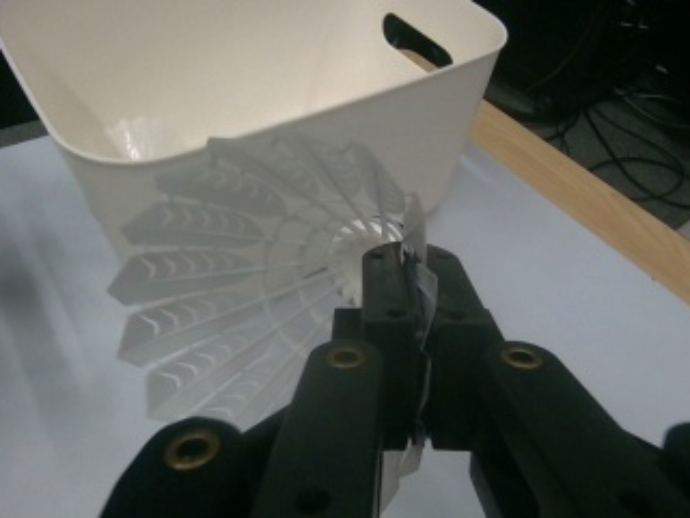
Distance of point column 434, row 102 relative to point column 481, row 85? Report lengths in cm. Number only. 4.1
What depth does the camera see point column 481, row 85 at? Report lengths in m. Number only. 0.279
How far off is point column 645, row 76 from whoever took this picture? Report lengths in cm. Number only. 185.1
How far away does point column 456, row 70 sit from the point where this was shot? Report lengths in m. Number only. 0.250
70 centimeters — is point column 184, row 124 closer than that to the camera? yes
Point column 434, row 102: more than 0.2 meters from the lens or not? yes
